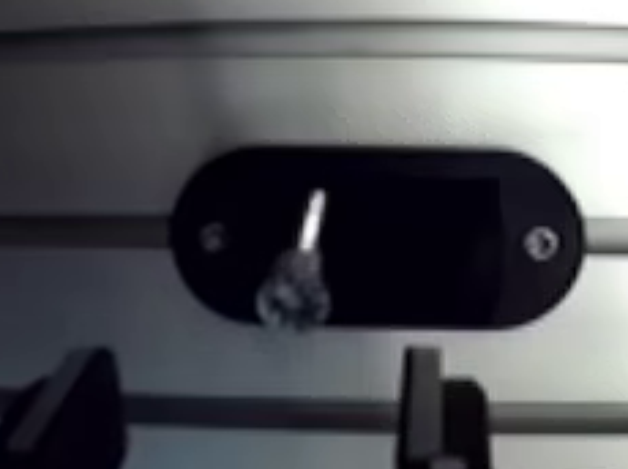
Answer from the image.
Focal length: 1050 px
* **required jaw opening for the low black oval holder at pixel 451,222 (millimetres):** 45
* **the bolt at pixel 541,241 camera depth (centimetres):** 26.0
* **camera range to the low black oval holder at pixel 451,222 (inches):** 10.0
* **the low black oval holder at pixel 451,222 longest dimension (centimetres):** 10.5
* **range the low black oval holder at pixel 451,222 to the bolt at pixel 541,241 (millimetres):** 23
